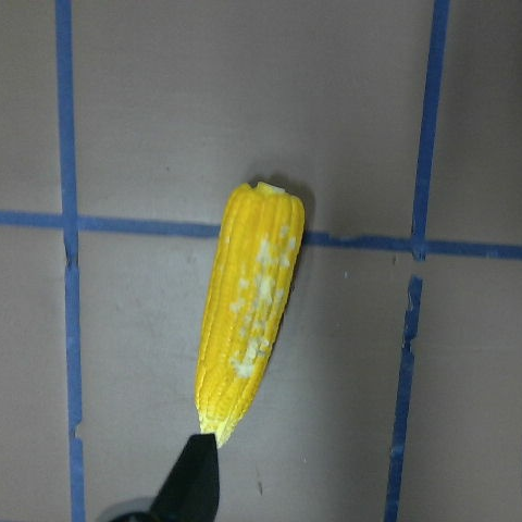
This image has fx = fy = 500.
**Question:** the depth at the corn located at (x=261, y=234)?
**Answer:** roughly 0.300 m

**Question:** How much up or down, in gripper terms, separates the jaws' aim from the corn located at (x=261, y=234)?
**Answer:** up: 0.058 m

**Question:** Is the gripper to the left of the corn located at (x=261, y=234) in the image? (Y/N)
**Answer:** N

